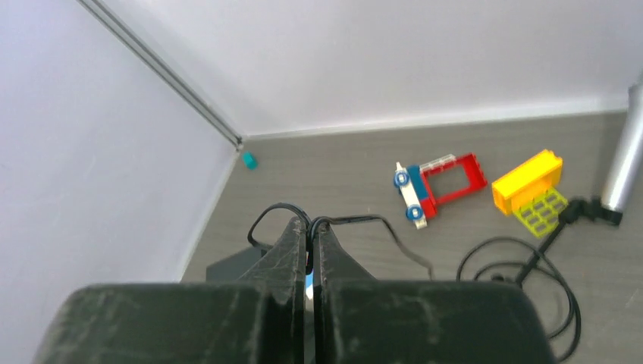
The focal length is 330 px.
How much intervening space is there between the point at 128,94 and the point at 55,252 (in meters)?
0.391

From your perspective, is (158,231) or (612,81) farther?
(158,231)

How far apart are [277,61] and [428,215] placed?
0.461 m

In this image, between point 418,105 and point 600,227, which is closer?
point 600,227

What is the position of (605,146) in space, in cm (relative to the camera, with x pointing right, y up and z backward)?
(46.6, 6.4, -52.5)

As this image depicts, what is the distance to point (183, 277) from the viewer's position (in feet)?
2.745

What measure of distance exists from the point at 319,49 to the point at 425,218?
39.2 cm

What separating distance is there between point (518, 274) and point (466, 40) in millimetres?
387

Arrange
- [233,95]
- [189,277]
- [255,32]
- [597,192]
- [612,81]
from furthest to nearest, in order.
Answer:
1. [233,95]
2. [189,277]
3. [255,32]
4. [612,81]
5. [597,192]

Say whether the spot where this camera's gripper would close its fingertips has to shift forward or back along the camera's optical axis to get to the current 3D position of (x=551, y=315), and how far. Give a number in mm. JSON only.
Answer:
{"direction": "forward", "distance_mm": 298}

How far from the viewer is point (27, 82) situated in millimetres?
634

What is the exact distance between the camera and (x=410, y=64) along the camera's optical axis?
2.066ft

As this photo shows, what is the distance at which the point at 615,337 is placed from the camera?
0.407m

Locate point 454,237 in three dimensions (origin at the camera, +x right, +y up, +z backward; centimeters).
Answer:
(23.6, -8.9, -56.4)

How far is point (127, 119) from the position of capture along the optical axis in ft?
2.599

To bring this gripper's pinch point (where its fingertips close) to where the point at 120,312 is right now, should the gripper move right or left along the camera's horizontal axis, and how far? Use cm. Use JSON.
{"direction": "left", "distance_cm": 1.7}

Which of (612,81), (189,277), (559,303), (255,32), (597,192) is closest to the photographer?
(559,303)

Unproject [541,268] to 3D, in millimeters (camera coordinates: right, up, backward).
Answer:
(329, -121, -478)

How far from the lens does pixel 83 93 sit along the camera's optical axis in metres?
0.713

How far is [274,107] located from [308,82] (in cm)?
15.4

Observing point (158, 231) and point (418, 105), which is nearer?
point (418, 105)

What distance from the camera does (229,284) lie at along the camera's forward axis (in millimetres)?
35

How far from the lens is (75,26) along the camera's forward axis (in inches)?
27.48

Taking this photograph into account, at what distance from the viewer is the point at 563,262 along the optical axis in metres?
0.471

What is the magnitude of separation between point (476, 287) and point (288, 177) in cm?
81.3

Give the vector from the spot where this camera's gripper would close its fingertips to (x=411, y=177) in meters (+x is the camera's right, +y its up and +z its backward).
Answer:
(0.169, 0.034, -0.432)

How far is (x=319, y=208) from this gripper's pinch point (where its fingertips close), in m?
0.603
